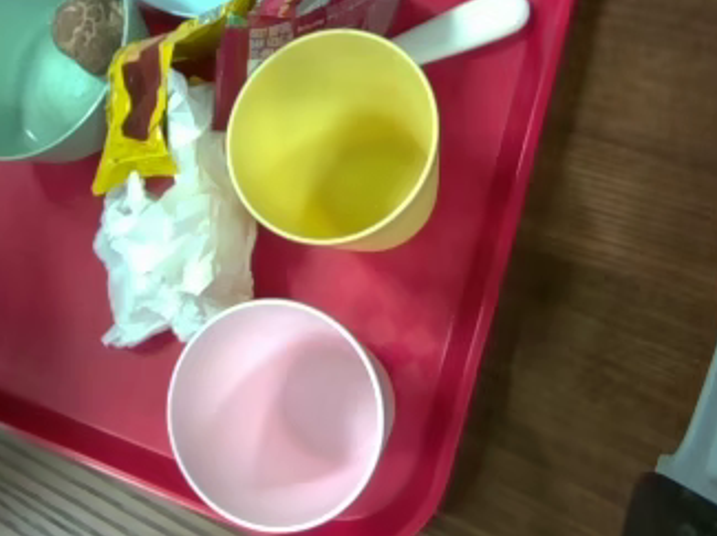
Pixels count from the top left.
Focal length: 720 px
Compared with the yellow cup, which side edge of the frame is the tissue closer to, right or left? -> Left
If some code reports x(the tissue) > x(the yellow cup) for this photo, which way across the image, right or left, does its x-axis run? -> Left
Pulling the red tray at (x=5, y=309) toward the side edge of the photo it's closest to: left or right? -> Left
